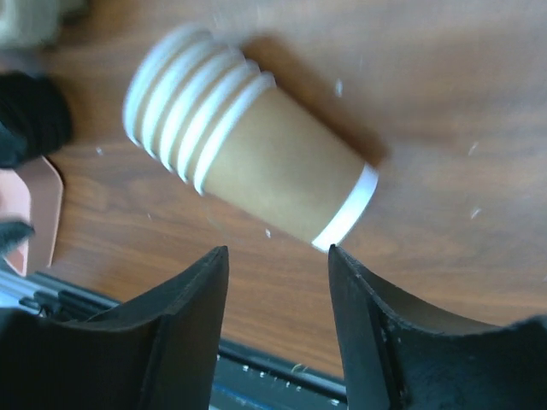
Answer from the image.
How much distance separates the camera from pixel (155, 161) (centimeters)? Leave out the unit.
33.3
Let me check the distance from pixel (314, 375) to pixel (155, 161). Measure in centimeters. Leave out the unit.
28.3
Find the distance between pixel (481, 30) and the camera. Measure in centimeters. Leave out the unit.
17.8
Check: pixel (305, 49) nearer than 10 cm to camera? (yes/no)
No.
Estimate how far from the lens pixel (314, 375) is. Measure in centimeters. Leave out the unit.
36.9
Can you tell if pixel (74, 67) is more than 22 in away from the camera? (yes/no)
No.
